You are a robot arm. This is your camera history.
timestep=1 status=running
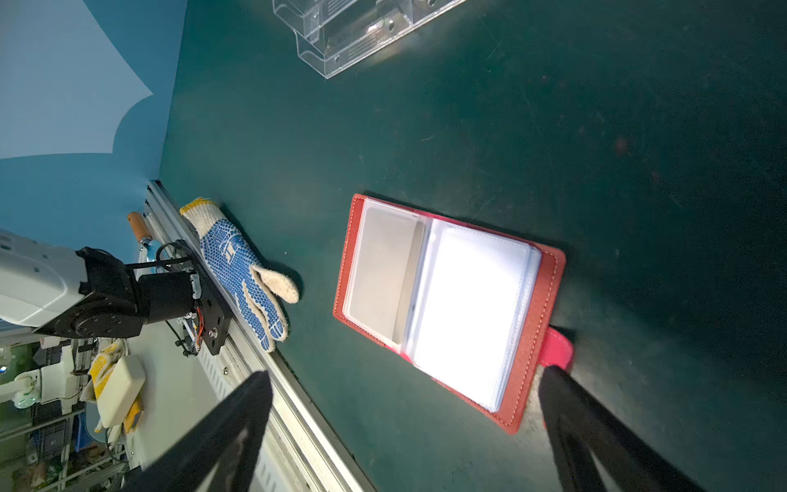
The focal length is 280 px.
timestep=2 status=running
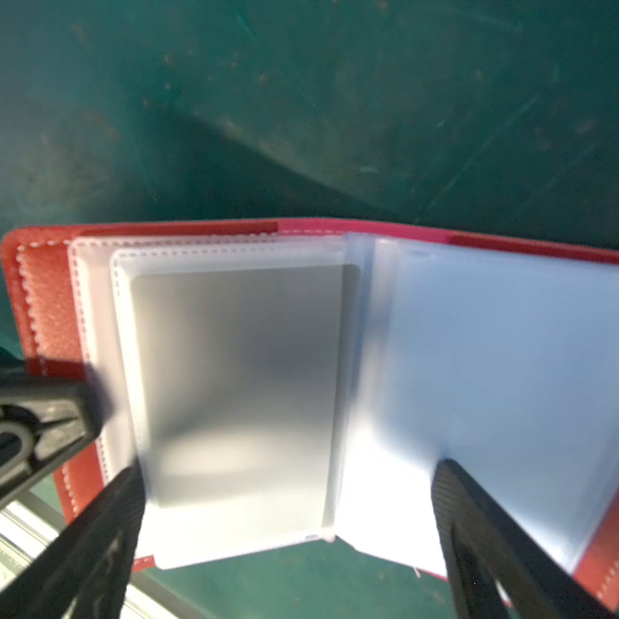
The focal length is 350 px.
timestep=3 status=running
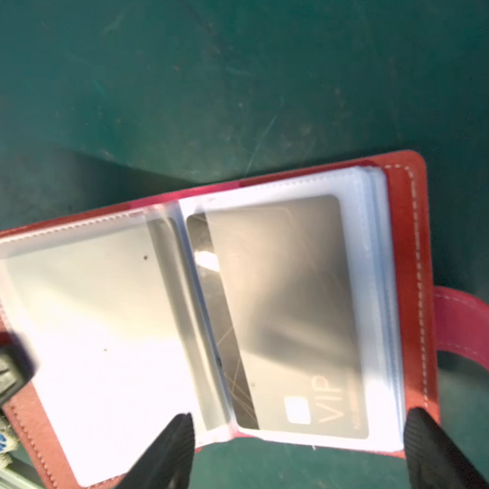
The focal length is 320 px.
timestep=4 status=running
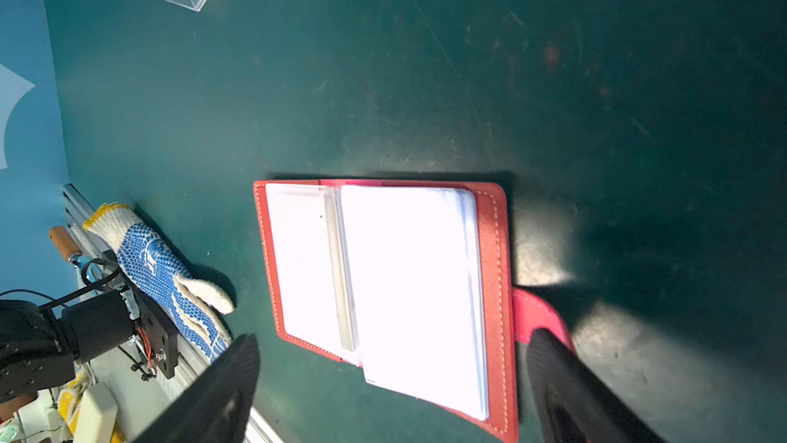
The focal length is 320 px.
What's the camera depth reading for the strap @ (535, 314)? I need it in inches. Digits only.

4.7

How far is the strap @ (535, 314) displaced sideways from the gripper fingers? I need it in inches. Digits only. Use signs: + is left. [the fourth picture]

-2.2

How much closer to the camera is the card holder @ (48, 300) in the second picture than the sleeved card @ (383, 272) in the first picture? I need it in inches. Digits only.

5.1

